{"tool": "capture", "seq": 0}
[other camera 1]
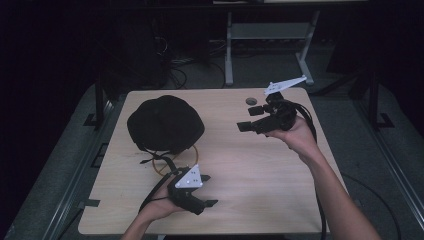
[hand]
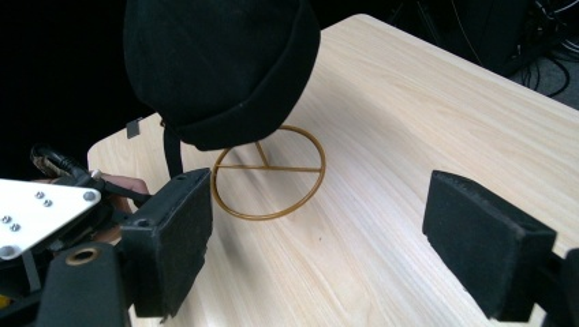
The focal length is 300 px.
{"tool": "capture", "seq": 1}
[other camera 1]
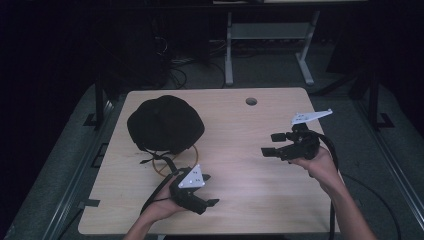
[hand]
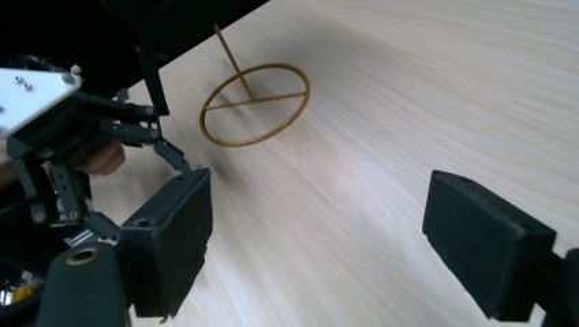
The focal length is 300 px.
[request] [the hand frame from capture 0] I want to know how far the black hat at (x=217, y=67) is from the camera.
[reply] 199 millimetres
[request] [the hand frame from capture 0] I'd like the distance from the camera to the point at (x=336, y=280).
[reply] 297 millimetres
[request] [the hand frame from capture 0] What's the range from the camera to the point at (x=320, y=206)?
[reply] 354 millimetres
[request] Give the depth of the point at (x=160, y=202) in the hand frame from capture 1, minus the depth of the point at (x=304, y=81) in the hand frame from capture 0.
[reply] -153 millimetres
